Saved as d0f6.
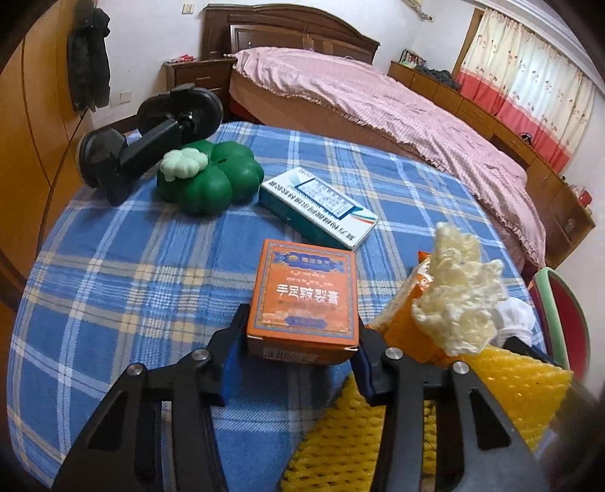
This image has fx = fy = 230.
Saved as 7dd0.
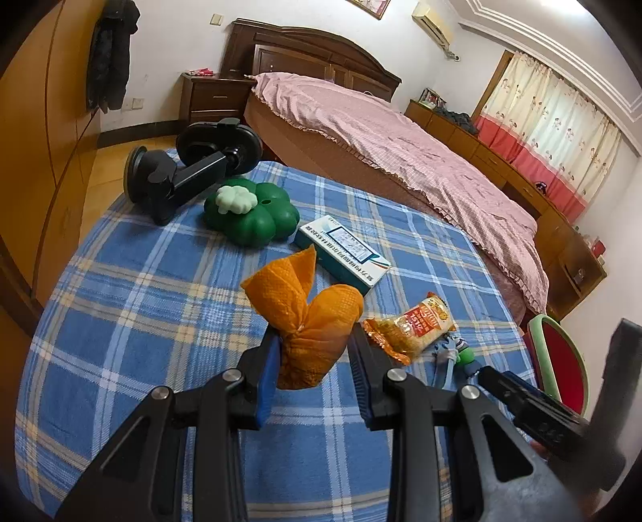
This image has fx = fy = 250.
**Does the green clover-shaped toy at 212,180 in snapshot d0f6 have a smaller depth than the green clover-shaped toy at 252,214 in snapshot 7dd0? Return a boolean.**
true

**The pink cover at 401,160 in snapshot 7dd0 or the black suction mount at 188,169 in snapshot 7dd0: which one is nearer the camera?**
the black suction mount

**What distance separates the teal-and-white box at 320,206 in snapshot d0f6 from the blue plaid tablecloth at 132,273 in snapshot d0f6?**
about 14.5 centimeters

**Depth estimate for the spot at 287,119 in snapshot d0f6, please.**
about 102.7 centimeters

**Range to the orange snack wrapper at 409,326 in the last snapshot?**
about 19.3 centimeters

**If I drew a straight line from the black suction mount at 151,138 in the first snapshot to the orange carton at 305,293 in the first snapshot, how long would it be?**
about 19.2 centimeters

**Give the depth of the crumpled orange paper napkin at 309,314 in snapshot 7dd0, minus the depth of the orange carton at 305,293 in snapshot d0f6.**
2.1 centimeters

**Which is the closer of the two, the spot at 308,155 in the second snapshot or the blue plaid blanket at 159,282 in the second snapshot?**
the blue plaid blanket at 159,282 in the second snapshot

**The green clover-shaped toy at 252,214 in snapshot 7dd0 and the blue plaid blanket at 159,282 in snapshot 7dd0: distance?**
about 9.9 centimeters

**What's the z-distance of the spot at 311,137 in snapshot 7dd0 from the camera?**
about 104.6 centimeters

